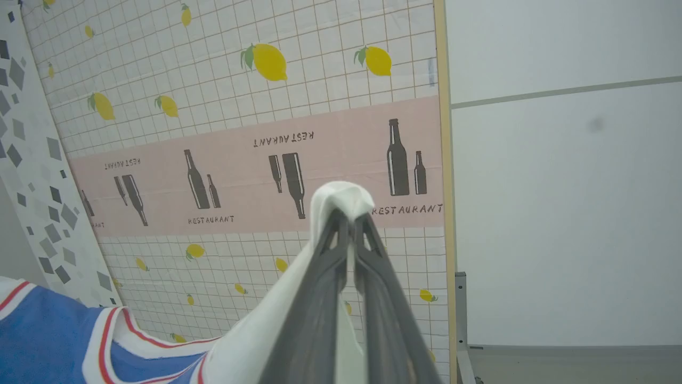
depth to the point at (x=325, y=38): 595 mm
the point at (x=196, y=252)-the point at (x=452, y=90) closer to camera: the point at (x=452, y=90)
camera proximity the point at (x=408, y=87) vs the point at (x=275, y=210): the point at (x=408, y=87)
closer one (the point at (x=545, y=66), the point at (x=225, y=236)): the point at (x=545, y=66)
